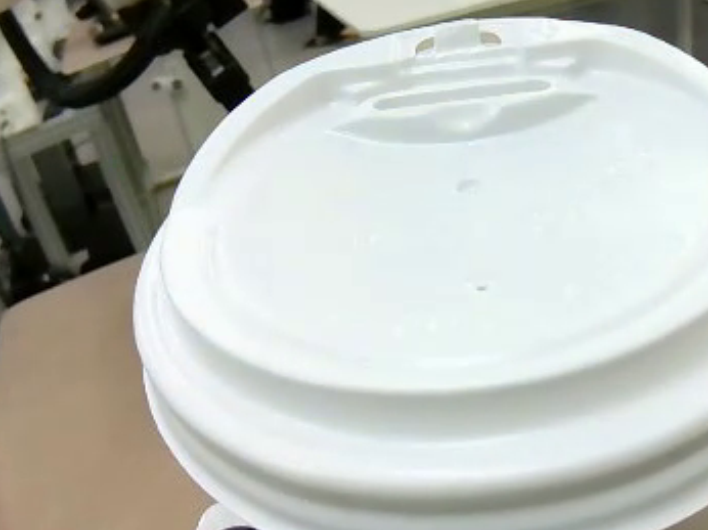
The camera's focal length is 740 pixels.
- How far away from the viewer does point <48, 310> sit?
- Approx. 91.3 cm.
- How far are point <48, 310> and point <172, 17> from each other?
- Approx. 51.9 cm.
- depth check: point <84, 252> beyond point <172, 17>? Yes or no?
- Yes.
- What's the camera's distance to point <158, 449>?
- Approx. 66.2 cm.
- Guess how far point <7, 97> is from the lens.
- Approx. 199.3 cm.
- What distance separates point <7, 97> from point <84, 252>?
- Approx. 93.4 cm.
